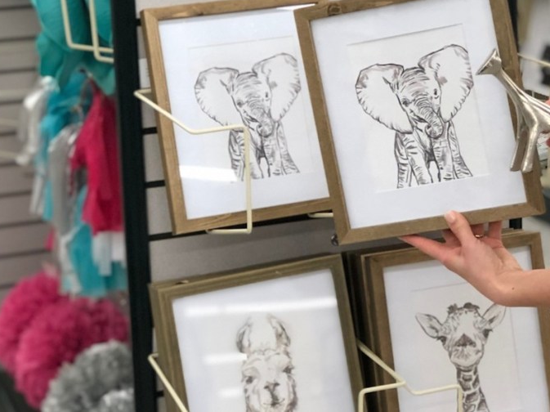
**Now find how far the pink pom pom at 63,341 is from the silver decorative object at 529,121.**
Around 1.39 metres.

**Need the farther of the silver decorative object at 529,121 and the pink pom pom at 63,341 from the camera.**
The pink pom pom.

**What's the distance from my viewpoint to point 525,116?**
Around 1.92 metres.

